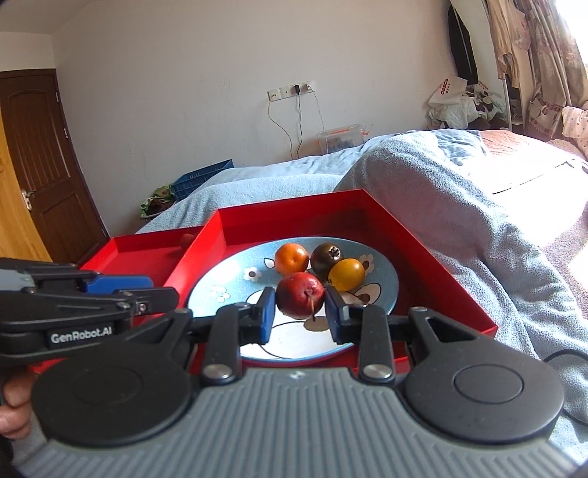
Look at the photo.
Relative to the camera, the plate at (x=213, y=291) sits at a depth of 11.2 in.
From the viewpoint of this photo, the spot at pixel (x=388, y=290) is 9.2 in away.
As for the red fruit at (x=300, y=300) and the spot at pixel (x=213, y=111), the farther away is the spot at pixel (x=213, y=111).
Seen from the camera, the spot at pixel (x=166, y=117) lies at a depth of 74.3 in.
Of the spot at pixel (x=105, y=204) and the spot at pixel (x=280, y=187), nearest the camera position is the spot at pixel (x=280, y=187).
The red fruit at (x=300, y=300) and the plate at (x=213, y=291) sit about 7.1 in from each other.
